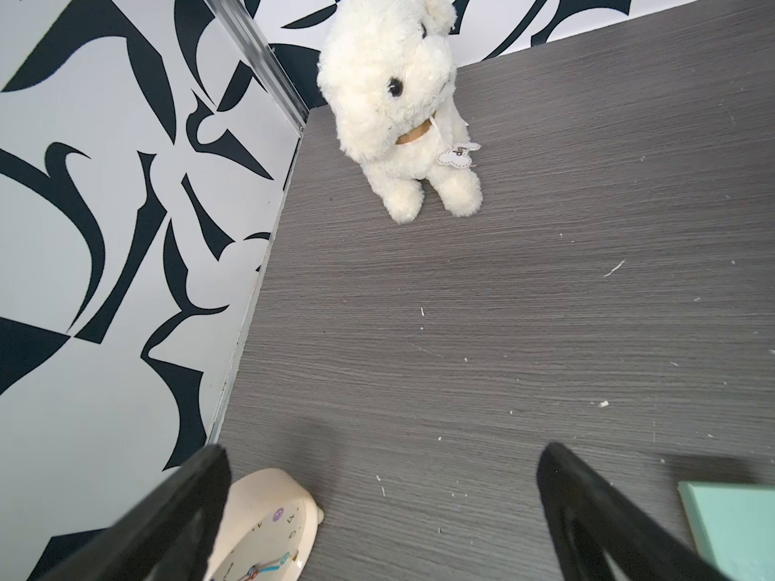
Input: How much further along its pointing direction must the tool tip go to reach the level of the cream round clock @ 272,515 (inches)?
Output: 3.4
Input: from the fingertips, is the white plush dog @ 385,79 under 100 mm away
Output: No.
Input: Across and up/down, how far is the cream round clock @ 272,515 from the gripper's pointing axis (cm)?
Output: left 8.2, down 18.1
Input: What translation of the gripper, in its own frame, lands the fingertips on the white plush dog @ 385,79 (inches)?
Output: right 0.3, up 4.1, forward 9.2
